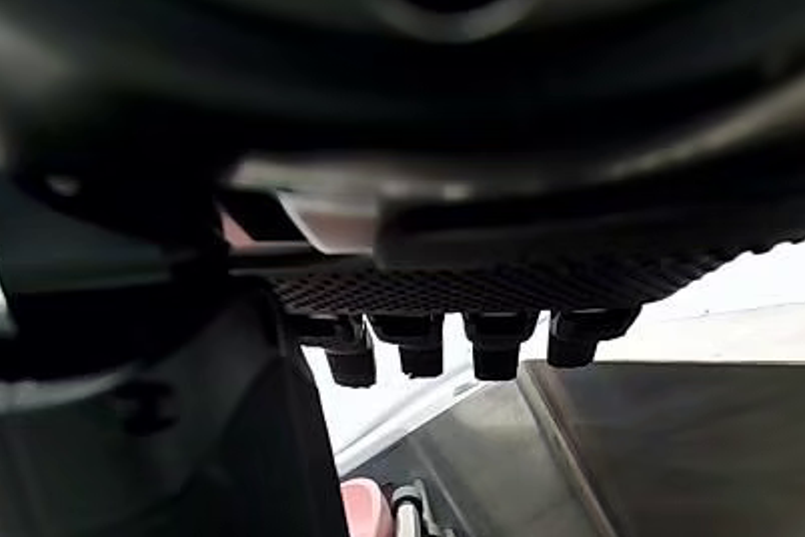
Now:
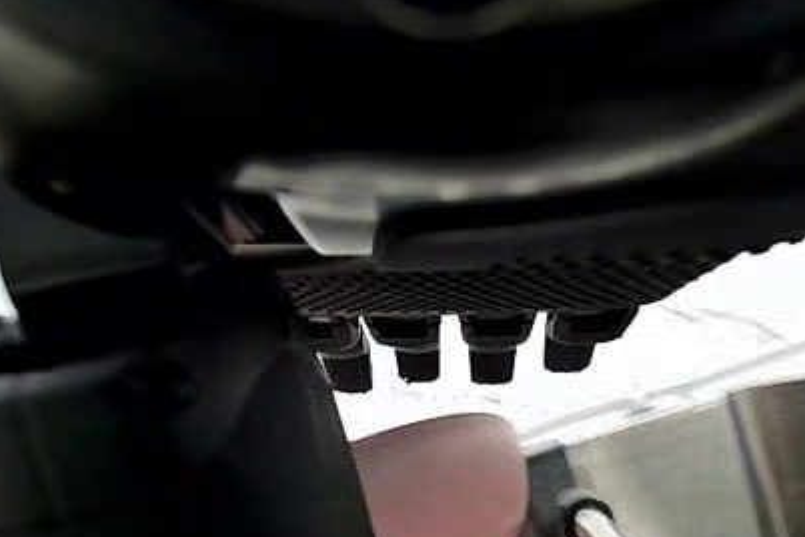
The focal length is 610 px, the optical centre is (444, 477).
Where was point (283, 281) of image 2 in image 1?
on the gripper
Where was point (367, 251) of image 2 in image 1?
on the gripper
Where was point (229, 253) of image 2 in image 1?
on the gripper
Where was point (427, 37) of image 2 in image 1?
on the gripper
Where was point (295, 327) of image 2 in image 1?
on the gripper
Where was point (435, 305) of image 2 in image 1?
on the gripper
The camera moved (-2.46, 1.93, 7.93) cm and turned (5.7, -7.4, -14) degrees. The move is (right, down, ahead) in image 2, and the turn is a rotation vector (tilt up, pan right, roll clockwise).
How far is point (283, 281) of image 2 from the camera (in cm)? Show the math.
In image 1: it moves with the camera, so can't triangulate
Depth by eye ~ 7.1 cm
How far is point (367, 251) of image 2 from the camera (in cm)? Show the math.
In image 1: it moves with the camera, so can't triangulate
Depth by eye ~ 6.4 cm
